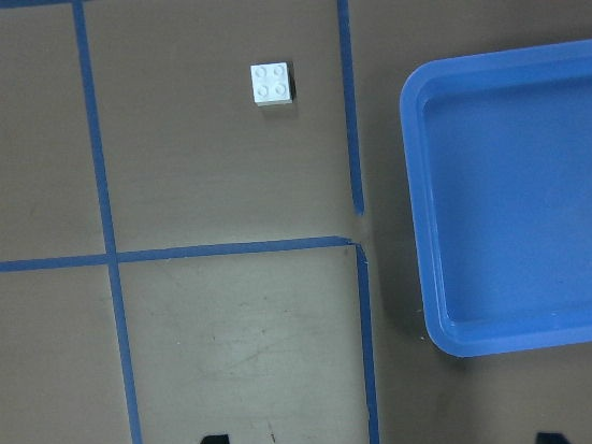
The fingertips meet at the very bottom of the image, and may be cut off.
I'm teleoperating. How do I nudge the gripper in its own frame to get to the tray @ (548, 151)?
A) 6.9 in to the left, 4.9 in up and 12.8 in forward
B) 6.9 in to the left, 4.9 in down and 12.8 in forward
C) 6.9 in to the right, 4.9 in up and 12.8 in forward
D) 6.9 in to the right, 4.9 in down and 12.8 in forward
C
